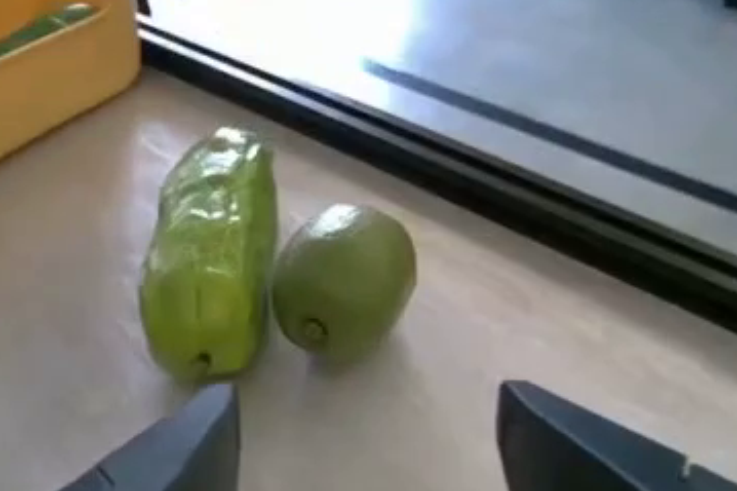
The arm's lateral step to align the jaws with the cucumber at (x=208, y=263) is 4.7 cm to the left.
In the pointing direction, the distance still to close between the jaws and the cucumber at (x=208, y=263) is 11.6 cm.
